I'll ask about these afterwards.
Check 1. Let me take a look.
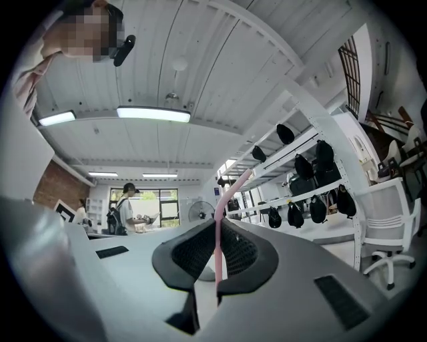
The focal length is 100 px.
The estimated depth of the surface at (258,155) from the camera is 1.27 metres.
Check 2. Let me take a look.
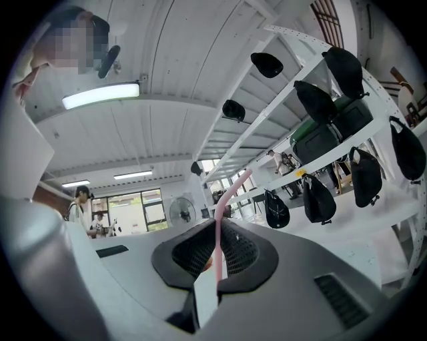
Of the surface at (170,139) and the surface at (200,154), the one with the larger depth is the surface at (170,139).
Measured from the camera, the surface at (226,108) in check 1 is 1.88 metres away.
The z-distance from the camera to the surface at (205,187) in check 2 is 5.29 metres.
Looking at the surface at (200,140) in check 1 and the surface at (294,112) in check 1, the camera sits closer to the surface at (294,112) in check 1.
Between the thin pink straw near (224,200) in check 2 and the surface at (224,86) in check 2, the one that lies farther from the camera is the surface at (224,86) in check 2.
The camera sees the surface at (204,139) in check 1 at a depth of 2.62 metres.
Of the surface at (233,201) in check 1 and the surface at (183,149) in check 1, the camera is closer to the surface at (183,149) in check 1.
